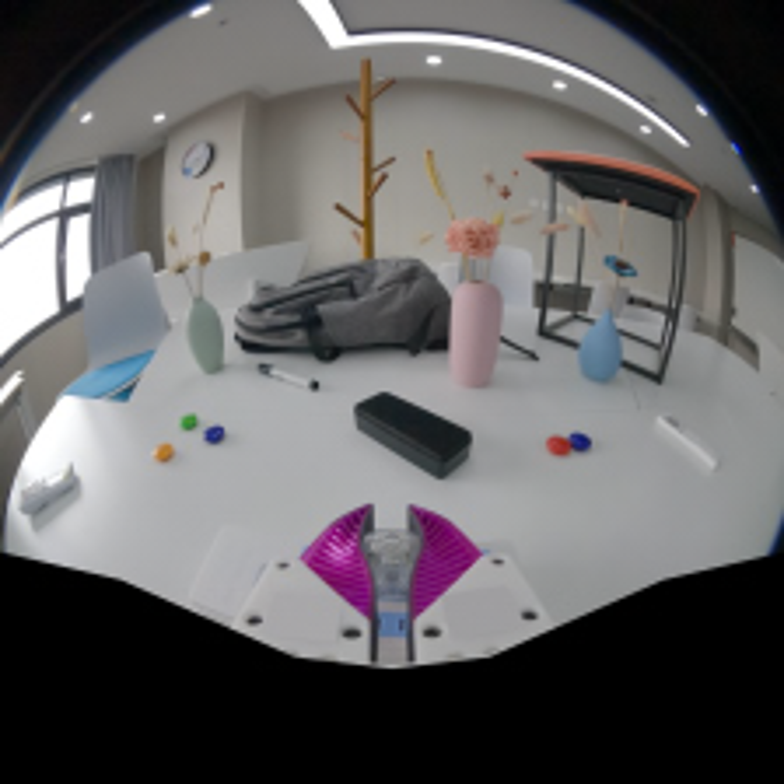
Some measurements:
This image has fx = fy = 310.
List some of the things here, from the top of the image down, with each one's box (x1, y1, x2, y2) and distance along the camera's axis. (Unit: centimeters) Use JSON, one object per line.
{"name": "wooden coat rack", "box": [336, 60, 396, 259], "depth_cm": 92.3}
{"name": "white chair", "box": [158, 242, 308, 318], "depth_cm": 134.4}
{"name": "white chair", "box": [490, 245, 536, 308], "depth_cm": 138.5}
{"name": "gray backpack", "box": [234, 259, 452, 360], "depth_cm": 54.8}
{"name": "white chair", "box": [434, 262, 458, 294], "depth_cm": 172.0}
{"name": "pink vase", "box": [448, 280, 504, 388], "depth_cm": 40.2}
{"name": "green vase", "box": [189, 298, 224, 374], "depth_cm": 48.2}
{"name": "blue vase", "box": [578, 308, 623, 382], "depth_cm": 45.1}
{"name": "blue round magnet", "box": [570, 434, 592, 452], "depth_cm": 30.8}
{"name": "red round magnet", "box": [546, 438, 570, 455], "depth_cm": 30.7}
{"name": "orange round magnet", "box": [154, 444, 175, 462], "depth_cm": 28.9}

